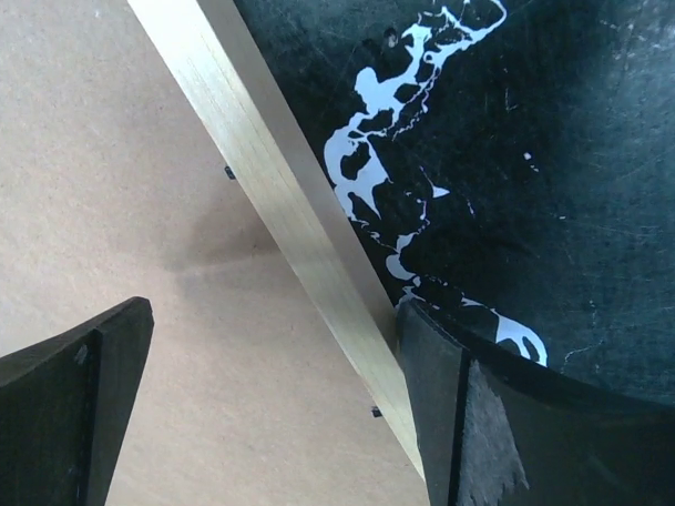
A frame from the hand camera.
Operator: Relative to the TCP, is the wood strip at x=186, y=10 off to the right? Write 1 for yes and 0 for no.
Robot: 0
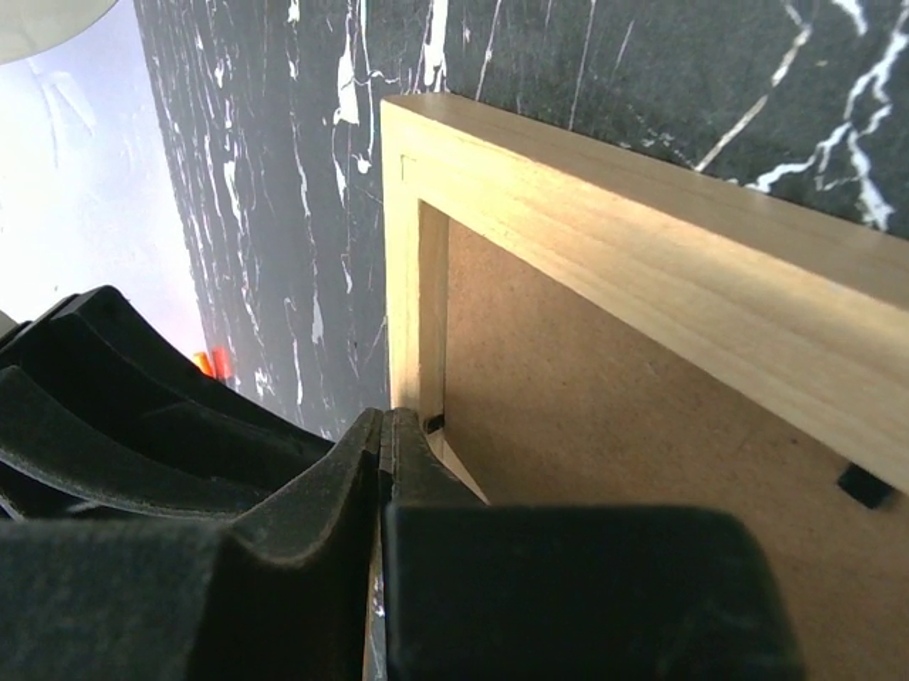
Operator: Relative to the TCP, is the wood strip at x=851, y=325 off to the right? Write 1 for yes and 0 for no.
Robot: 1
